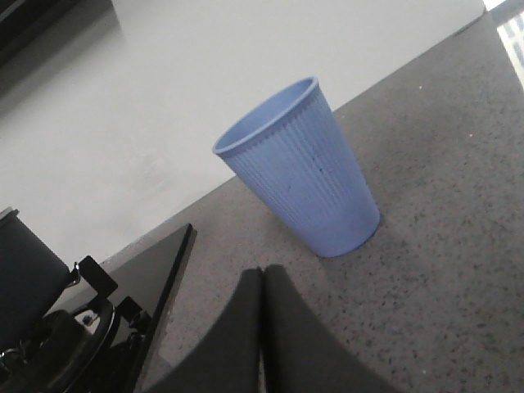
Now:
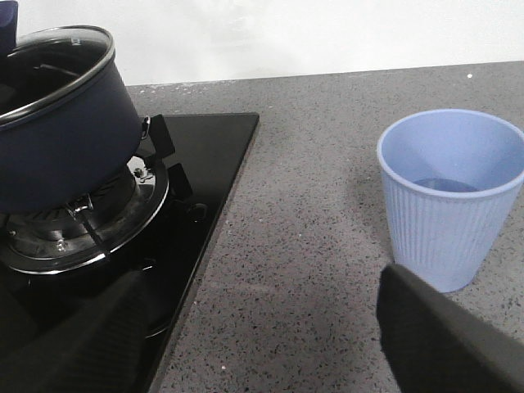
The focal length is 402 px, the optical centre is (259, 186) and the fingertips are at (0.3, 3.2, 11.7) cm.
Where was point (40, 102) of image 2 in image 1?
out of view
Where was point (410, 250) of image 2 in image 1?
[291, 216]
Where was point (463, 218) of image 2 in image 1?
[288, 150]
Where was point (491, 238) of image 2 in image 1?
[342, 163]
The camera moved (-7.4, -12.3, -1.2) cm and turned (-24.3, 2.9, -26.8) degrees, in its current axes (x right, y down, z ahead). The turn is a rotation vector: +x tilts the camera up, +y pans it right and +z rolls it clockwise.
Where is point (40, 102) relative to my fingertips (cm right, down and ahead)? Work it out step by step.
In image 1: out of view, so can't triangulate
Estimated depth ≈ 27.8 cm
Right of the camera = (x - centre x) · depth / focal length = (40 - 259) · 27.8 / 402 = -15.1 cm
Down from the camera = (y - centre y) · depth / focal length = (102 - 186) · 27.8 / 402 = -5.8 cm
From the fingertips = (right, down, depth) - fingertips = (-15.1, -5.8, 27.8) - (0.3, 3.2, 11.7) = (-15.4, -9.0, 16.1) cm
Between the fingers? no
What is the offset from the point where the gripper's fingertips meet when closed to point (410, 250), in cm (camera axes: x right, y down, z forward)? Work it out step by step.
In image 1: (291, 216)
Lens distortion: small
Corrected for the turn = (291, 216) rotated by (24.3, -2.9, 26.8) degrees = (295, 54)
Shift in y = 54 - 250 = -196 px
Pixels from centre = 54 - 186 = -132 px
Depth = (focal length · move down - pixels from centre · move ahead) / shift = (402 · (-12.3) - (-132) · (-1.2)) / (-196) = (-4944.6 - 158.4) / (-196) = -5103 / (-196) = 26.0 cm
Right of the camera = (x - centre x) · depth / focal length = (410 - 259) · 26.0 / 402 = 9.8 cm
Down from the camera = (y - centre y) · depth / focal length = (250 - 186) · 26.0 / 402 = 4.1 cm
From the fingertips = (right, down, depth) - fingertips = (9.8, 4.1, 26.0) - (0.3, 3.2, 11.7) = (9.5, 0.9, 14.3) cm
Between the fingers? no
